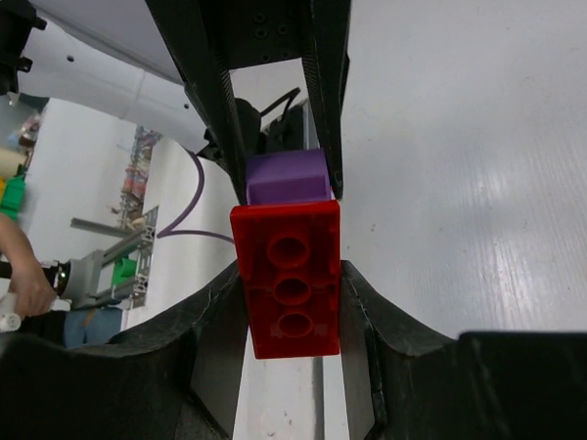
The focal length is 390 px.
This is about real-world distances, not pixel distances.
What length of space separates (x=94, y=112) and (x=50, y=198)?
0.640 metres

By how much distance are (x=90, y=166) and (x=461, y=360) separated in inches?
103.21

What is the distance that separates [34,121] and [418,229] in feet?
8.846

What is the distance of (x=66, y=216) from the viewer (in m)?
2.165

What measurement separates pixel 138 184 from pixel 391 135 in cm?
210.1

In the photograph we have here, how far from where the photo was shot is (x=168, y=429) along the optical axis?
0.068m

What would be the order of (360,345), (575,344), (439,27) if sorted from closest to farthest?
(575,344) < (360,345) < (439,27)

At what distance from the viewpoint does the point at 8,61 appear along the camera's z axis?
1.195 feet

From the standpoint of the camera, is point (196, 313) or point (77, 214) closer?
point (196, 313)

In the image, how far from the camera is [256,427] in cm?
49.2

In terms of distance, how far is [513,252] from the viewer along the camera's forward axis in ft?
1.050

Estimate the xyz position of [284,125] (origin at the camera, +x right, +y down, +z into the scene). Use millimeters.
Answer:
(-14, -148, 605)

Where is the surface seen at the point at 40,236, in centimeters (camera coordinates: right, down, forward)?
(-134.2, 8.5, 207.5)

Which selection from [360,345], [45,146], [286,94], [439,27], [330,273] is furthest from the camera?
[45,146]

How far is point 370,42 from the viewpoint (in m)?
0.534

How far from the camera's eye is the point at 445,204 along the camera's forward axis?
0.380 m

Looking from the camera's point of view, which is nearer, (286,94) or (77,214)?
(286,94)

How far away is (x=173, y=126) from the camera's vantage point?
0.456 meters

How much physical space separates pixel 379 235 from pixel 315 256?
1.056ft

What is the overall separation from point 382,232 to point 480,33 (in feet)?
0.785

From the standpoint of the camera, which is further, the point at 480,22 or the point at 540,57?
the point at 480,22

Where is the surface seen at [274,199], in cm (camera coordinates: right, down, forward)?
(-0.7, -0.7, 13.8)

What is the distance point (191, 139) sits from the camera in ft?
1.545
